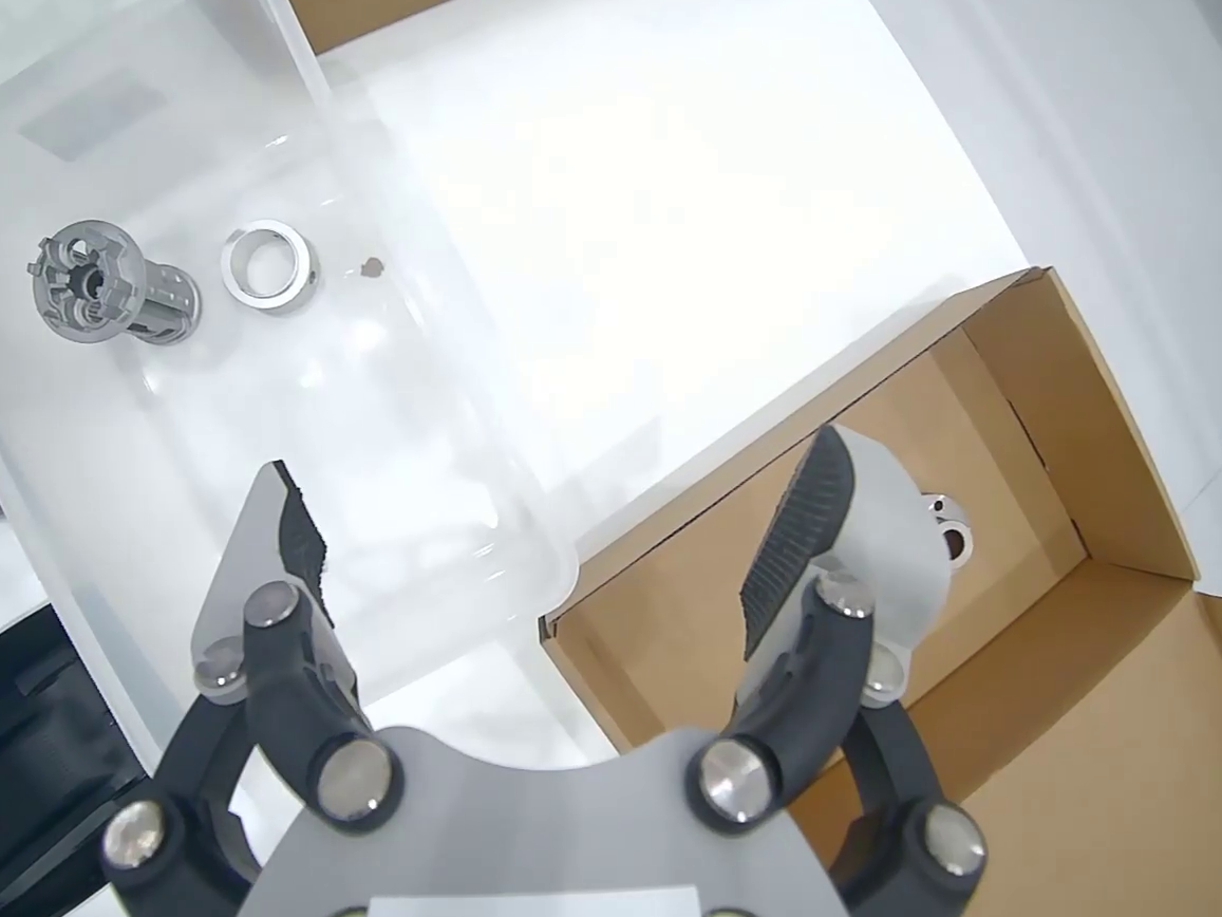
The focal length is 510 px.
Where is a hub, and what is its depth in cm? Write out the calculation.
Position in the image: (104, 284)
Edges: (113, 337), (116, 226)
Apparent size = √((116 - 113)² + (337 - 226)²) = 111 px
Physical size ≈ 5.2 cm
Distance = focal length · physical size / apparent size = 510 · 5.2 / 111 = 23.9 cm
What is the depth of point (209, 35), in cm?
21.1
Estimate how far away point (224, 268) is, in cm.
27.3
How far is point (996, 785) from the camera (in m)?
0.232
